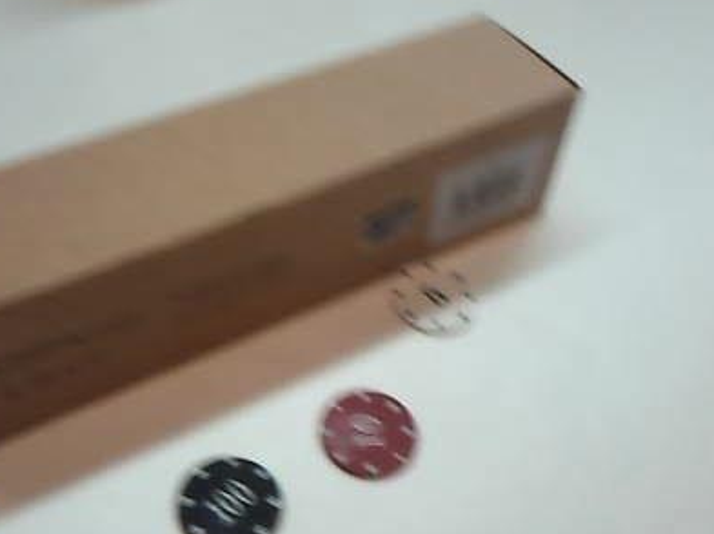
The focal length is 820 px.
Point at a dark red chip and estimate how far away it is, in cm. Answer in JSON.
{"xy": [366, 429], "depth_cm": 32.0}
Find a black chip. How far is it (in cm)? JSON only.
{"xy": [229, 502], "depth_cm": 29.8}
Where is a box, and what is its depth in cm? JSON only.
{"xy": [15, 293], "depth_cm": 26.5}
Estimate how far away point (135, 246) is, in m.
0.280
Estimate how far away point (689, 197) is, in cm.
41.3
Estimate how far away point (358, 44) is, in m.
0.472
